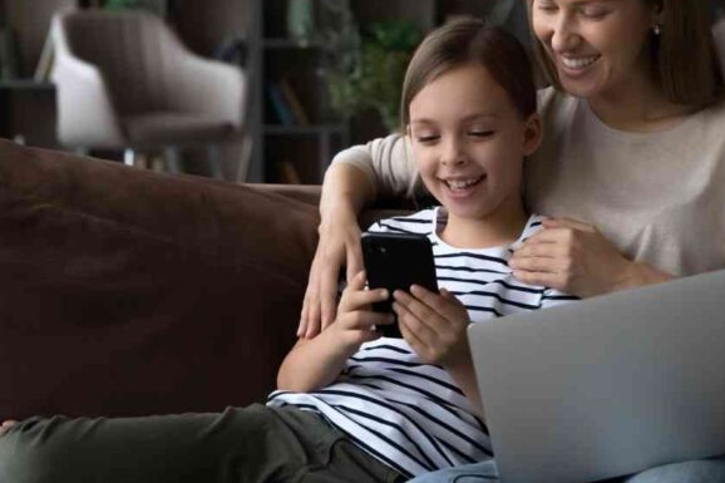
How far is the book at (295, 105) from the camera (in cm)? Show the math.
Edges: (281, 78), (305, 126)
Real span ≈ 24.5 cm
Span in the image = sqrt((305 - 281)^2 + (126 - 78)^2) = 54 px
Focal length ≈ 1410 px
Depth = focal length * real span / span in the image = 1410 * 24.5 / 54 = 639.7 cm
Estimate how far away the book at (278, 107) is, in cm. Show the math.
Edges: (271, 83), (287, 126)
Real span ≈ 20.9 cm
Span in the image = sqrt((287 - 271)^2 + (126 - 83)^2) = 46 px
Depth = focal length * real span / span in the image = 1410 * 20.9 / 46 = 640.6 cm
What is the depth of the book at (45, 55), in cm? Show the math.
Edges: (51, 28), (34, 80)
Real span ≈ 24.7 cm
Span in the image = sqrt((51 - 34)^2 + (80 - 28)^2) = 55 px
Depth = focal length * real span / span in the image = 1410 * 24.7 / 55 = 633.2 cm
